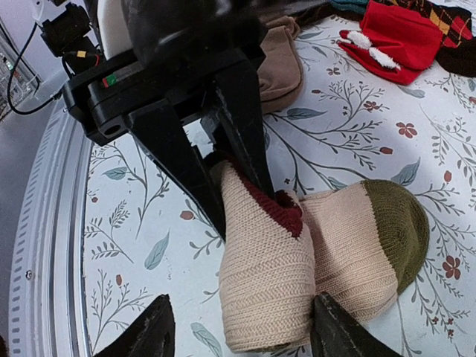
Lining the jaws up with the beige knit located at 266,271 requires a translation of 0.9 centimetres right and 1.6 centimetres up.
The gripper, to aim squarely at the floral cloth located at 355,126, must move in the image up.
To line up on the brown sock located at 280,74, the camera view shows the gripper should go up.
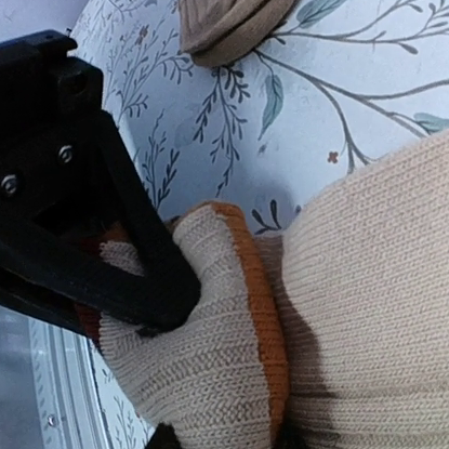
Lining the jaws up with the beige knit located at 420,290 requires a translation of 3.9 centimetres right and 5.0 centimetres up.
